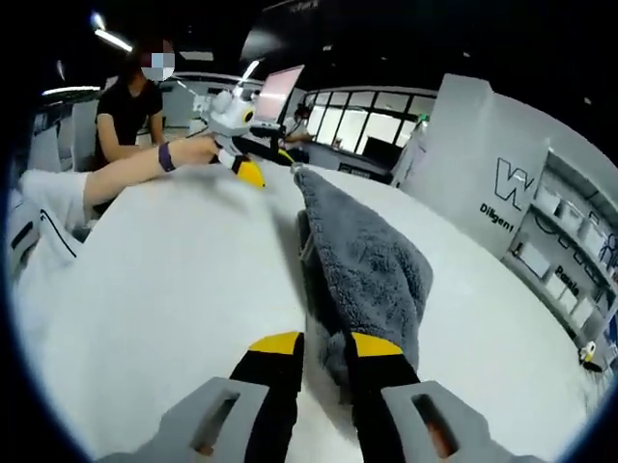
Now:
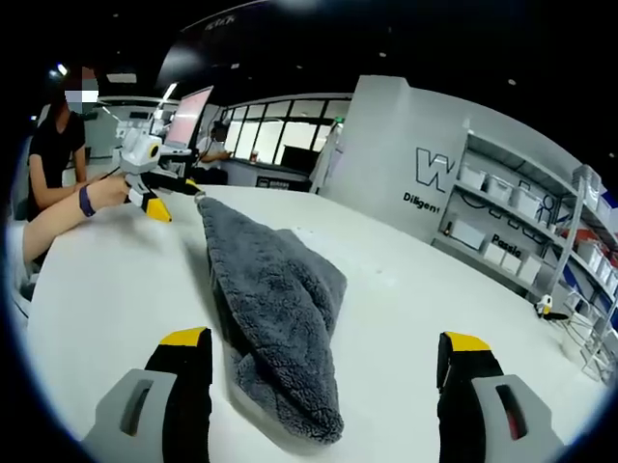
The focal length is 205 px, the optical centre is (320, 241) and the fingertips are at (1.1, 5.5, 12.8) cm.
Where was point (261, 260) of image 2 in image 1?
[364, 239]
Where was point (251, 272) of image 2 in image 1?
[354, 249]
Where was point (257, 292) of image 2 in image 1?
[360, 270]
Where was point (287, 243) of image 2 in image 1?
[391, 227]
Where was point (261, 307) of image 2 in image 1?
[362, 286]
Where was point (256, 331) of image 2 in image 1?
[356, 309]
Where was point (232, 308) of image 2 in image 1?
[331, 281]
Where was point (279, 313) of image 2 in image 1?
[379, 295]
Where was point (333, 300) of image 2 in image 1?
[424, 294]
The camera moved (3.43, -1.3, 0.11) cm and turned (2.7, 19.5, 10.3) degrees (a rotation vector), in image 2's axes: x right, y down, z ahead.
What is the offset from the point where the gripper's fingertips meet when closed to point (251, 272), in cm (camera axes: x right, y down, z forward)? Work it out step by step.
Same point in image 1: (354, 249)
Lens distortion: too large to triangulate
Depth ~ 18.2 cm
Right of the camera ~ -6.4 cm
Down from the camera ~ 2.9 cm
From the fingertips = (right, down, depth) - fingertips = (-6.4, 2.9, 18.2) - (1.1, 5.5, 12.8) = (-7.5, -2.6, 5.4) cm
Between the fingers? no
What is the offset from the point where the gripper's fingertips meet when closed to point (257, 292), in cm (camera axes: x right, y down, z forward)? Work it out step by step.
Same point in image 1: (360, 270)
Lens distortion: too large to triangulate
Depth ~ 16.5 cm
Right of the camera ~ -5.4 cm
Down from the camera ~ 4.4 cm
From the fingertips = (right, down, depth) - fingertips = (-5.4, 4.4, 16.5) - (1.1, 5.5, 12.8) = (-6.5, -1.1, 3.7) cm
Between the fingers? no
